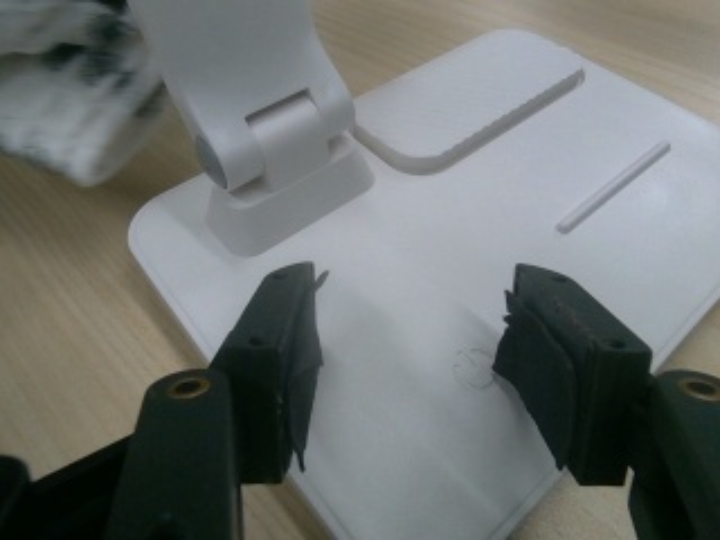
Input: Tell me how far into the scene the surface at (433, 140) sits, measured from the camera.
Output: around 0.15 meters
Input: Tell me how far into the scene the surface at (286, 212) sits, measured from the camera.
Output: around 0.13 meters
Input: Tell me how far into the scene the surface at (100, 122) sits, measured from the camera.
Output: around 0.13 meters
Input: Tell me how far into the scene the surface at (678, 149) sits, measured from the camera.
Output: around 0.15 meters
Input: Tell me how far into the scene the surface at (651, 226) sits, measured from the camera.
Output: around 0.13 meters
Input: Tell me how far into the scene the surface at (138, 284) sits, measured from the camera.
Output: around 0.14 meters
